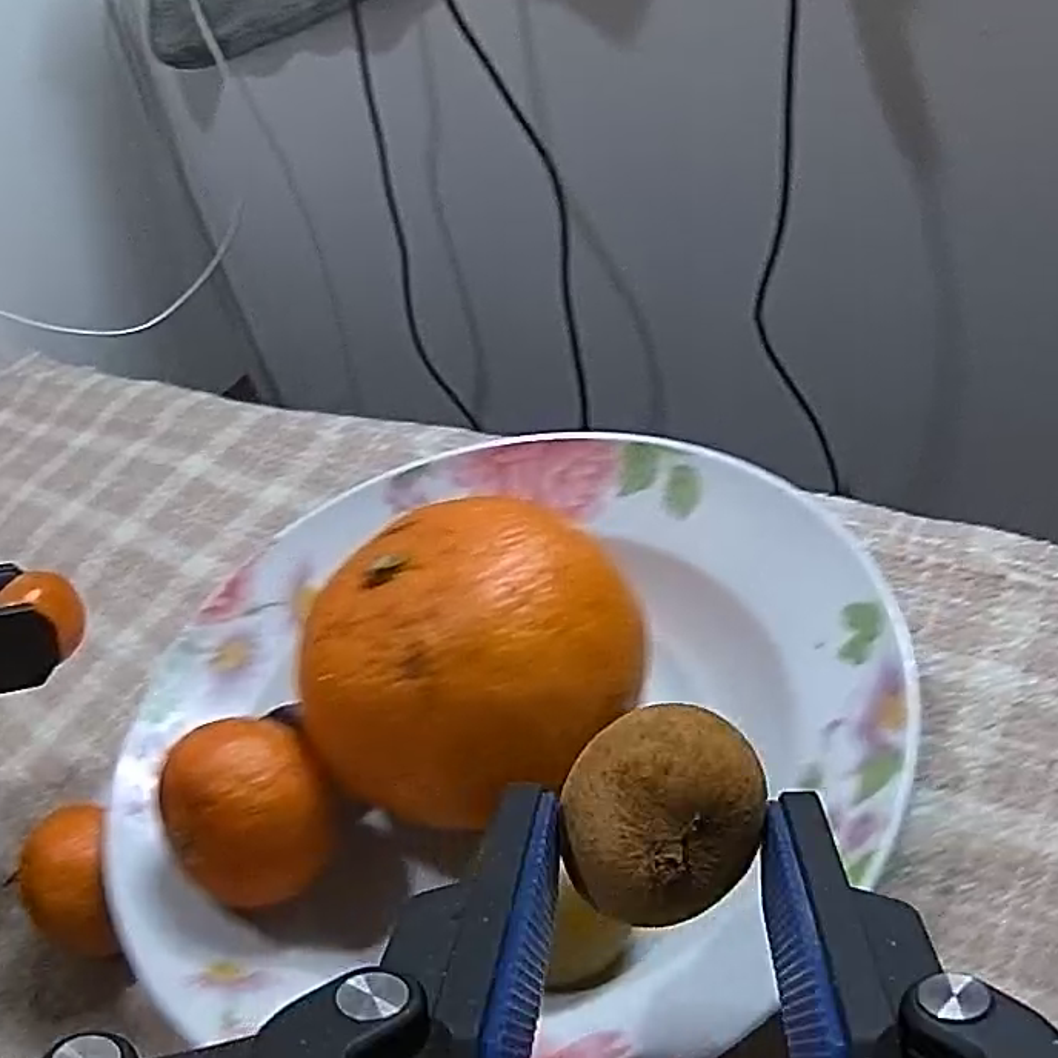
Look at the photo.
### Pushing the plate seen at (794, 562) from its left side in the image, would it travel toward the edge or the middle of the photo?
the edge

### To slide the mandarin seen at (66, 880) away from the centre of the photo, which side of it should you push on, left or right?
right

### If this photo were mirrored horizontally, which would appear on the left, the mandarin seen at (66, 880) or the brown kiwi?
the brown kiwi

